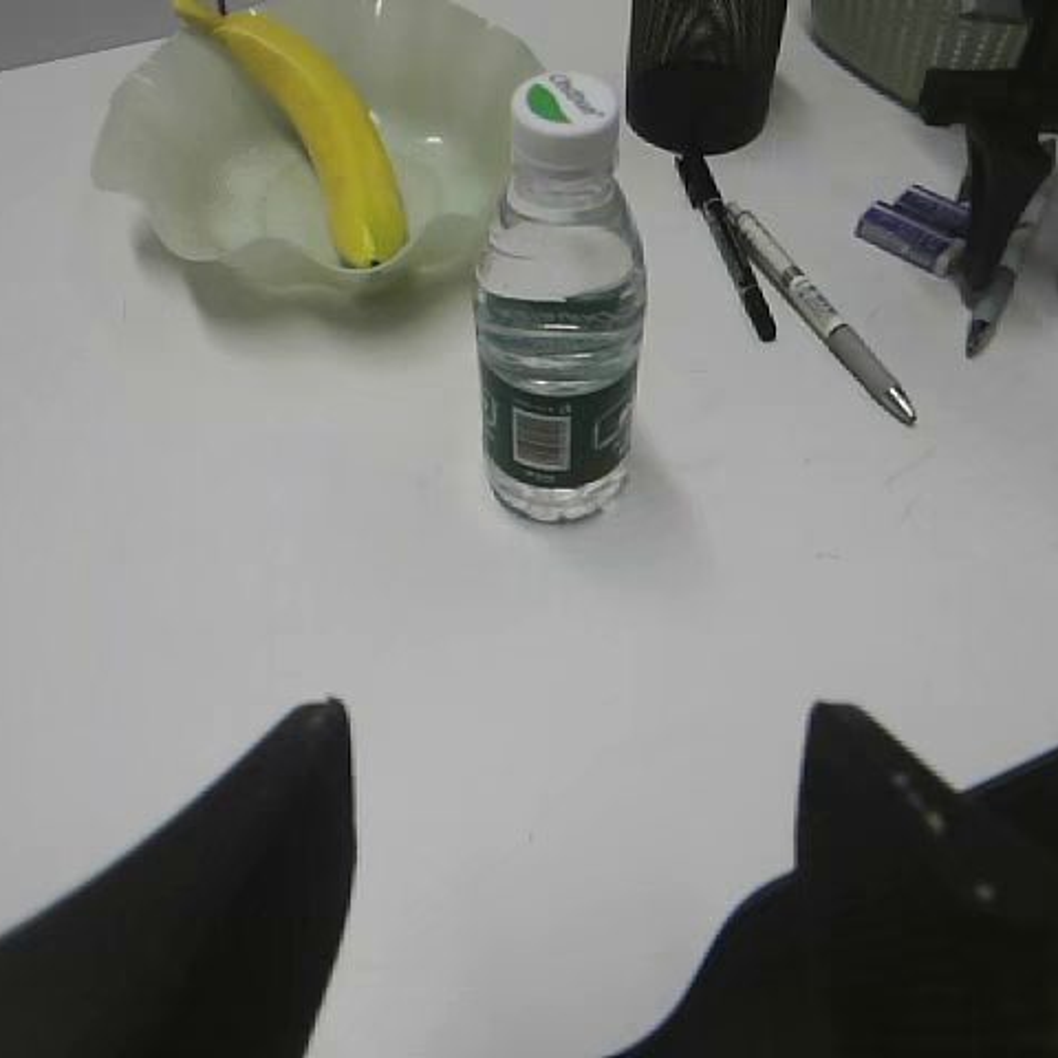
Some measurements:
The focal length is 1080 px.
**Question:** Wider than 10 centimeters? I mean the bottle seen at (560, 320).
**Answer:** No

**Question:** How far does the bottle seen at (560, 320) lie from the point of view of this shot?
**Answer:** 344 millimeters

